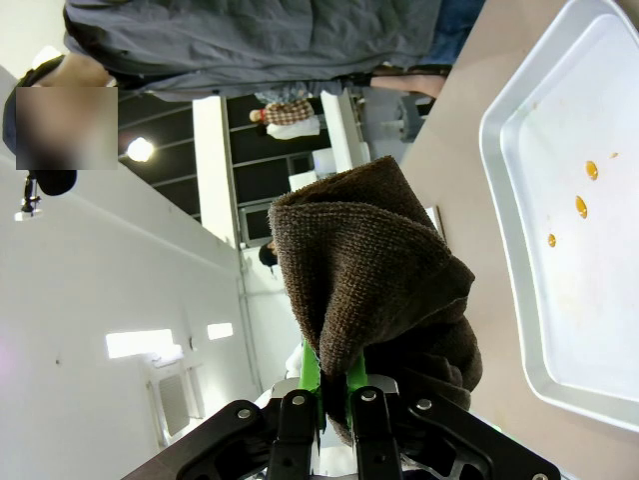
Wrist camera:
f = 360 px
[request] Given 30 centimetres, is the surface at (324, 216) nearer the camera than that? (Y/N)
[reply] Y
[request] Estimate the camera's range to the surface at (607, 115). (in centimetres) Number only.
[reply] 22.4
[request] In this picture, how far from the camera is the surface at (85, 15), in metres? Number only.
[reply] 0.345
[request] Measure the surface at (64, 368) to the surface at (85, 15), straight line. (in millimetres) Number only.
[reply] 1969
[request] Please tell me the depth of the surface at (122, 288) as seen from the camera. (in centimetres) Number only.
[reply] 245.4
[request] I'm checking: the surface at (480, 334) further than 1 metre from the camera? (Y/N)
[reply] N
